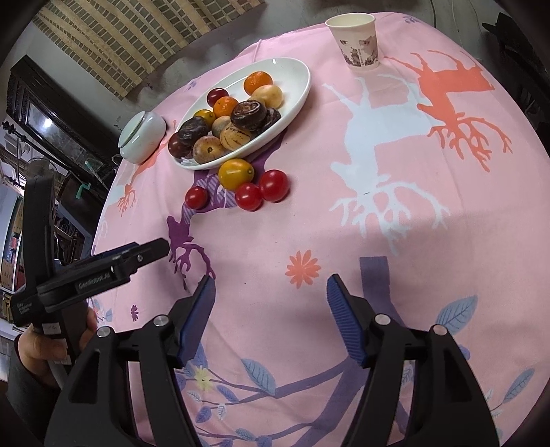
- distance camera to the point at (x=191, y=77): 0.855 m.
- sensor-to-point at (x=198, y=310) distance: 0.089 m.
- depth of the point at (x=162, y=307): 0.244 m.
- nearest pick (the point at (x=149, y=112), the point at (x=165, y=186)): The point at (x=165, y=186).
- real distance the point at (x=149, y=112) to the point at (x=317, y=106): 0.412 m.
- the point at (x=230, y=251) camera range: 0.224 m.
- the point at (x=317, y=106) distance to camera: 0.242 m.
